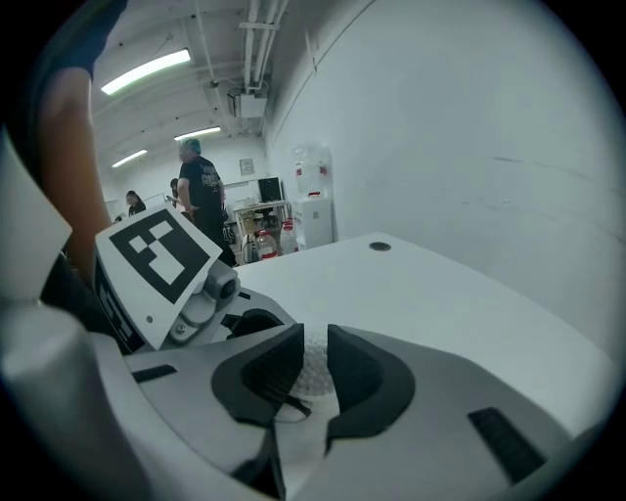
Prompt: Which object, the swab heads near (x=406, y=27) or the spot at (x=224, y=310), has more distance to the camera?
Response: no swab heads visible

